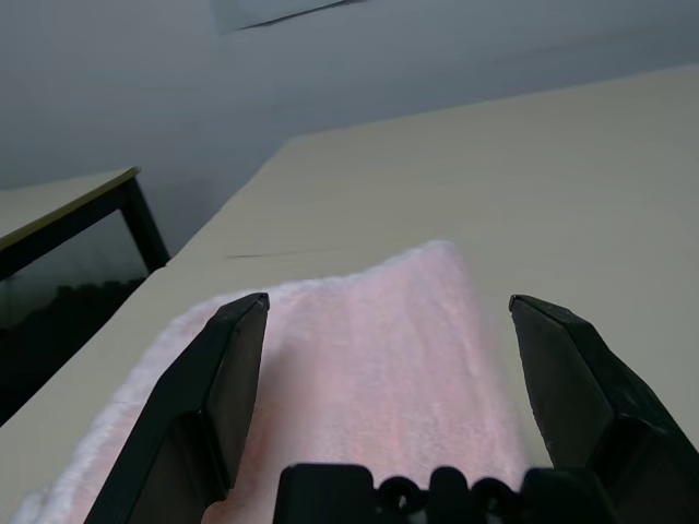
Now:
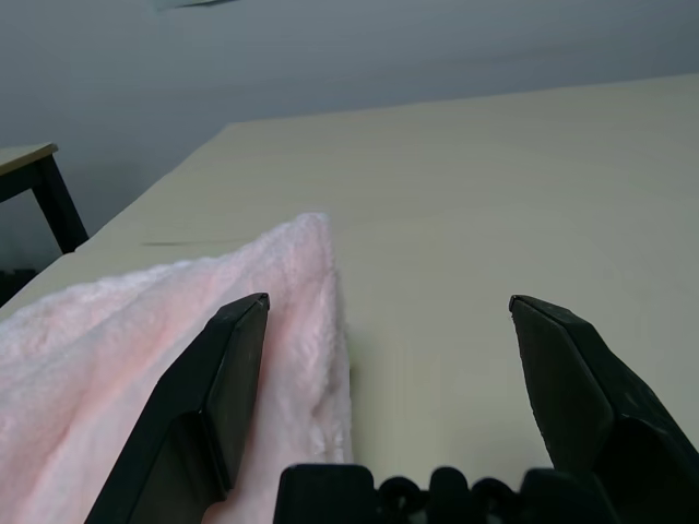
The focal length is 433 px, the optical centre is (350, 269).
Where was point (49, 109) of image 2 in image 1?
[131, 135]
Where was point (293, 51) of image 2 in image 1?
[351, 61]
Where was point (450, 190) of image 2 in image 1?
[522, 193]
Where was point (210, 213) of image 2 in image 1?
[282, 227]
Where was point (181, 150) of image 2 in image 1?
[248, 164]
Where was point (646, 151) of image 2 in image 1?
out of view
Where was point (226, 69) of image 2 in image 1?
[287, 84]
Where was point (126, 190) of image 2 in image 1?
[198, 205]
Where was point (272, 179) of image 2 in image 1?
[339, 190]
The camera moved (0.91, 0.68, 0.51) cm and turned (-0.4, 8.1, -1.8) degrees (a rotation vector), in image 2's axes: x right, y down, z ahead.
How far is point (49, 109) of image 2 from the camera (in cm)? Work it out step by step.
In image 1: (131, 135)
Lens distortion: small
Corrected for the turn = (131, 135) rotated by (0.4, -8.1, 1.8) degrees = (52, 111)
Shift in x = 52 − 49 = 3 px, too small to triangulate
Estimated depth ≈ 128.4 cm
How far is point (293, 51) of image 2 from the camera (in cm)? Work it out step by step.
In image 1: (351, 61)
Lens distortion: small
Corrected for the turn = (351, 61) rotated by (0.4, -8.1, 1.8) degrees = (296, 55)
Shift in y = 55 − 51 = 4 px, too small to triangulate
Estimated depth ≈ 111.8 cm
